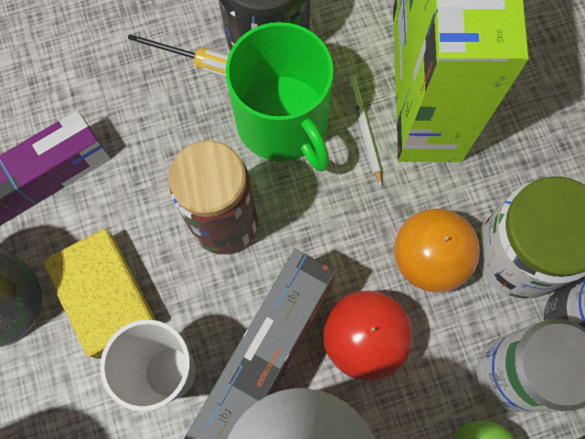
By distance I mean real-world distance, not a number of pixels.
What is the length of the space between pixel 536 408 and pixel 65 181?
0.458 meters

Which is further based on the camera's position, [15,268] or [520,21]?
[15,268]

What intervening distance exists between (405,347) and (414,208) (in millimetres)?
149

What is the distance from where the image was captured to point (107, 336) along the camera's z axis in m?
0.592

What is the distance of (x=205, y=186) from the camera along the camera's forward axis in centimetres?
51.8

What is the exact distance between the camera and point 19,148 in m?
0.625

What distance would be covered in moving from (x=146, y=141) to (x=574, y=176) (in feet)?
1.368

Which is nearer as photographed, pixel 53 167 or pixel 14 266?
pixel 14 266

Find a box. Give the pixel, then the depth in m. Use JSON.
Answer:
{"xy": [452, 71], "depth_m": 0.493}

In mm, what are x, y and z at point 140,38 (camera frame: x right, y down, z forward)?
(-153, -181, 692)

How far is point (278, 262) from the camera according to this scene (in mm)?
644

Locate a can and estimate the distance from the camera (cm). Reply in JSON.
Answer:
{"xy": [536, 368], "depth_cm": 49.7}

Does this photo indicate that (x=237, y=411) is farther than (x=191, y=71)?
No

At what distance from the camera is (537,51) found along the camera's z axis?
0.701m

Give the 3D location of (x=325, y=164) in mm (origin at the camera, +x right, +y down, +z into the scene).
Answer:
(29, -49, 605)

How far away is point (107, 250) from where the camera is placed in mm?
613

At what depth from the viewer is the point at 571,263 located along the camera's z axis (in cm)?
53.5

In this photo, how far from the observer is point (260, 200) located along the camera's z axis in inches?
25.99

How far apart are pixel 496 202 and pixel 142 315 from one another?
34.6 cm
